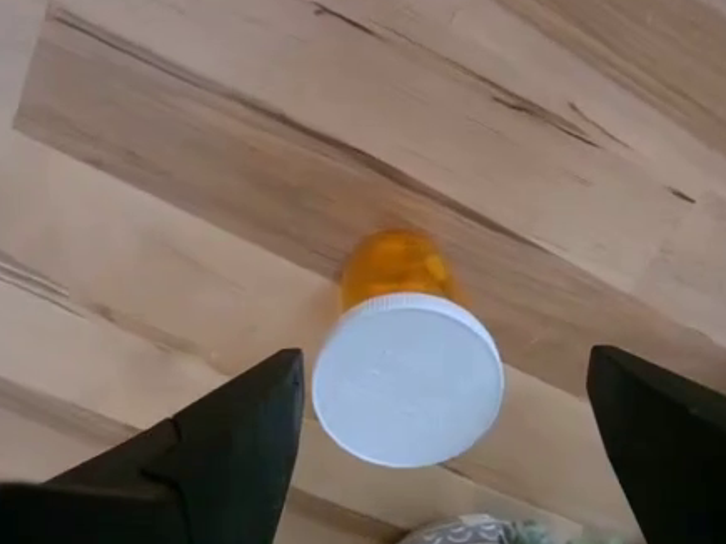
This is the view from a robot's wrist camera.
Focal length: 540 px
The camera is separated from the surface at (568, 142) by 16.9 cm.
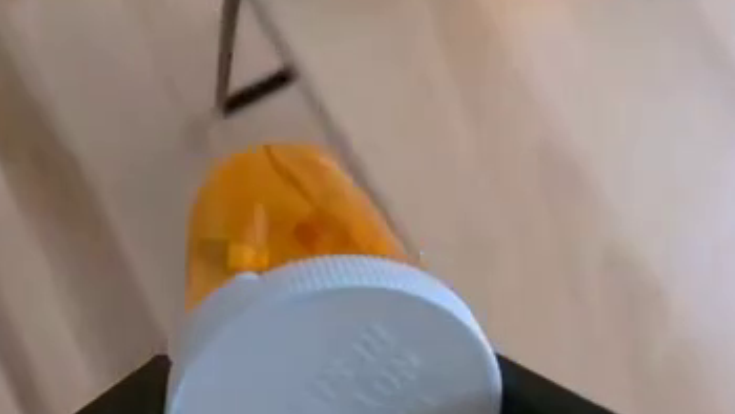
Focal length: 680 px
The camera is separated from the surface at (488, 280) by 25.1 cm.
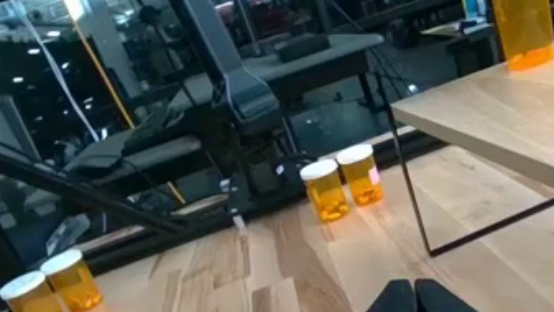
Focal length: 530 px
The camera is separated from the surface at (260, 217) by 74.6 cm.
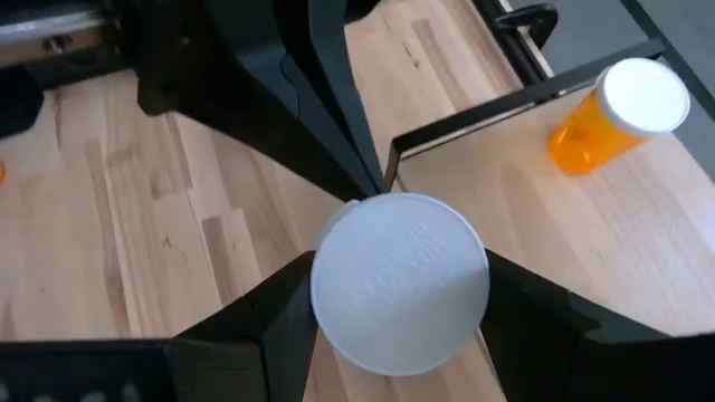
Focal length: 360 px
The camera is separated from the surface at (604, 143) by 20.1 cm.
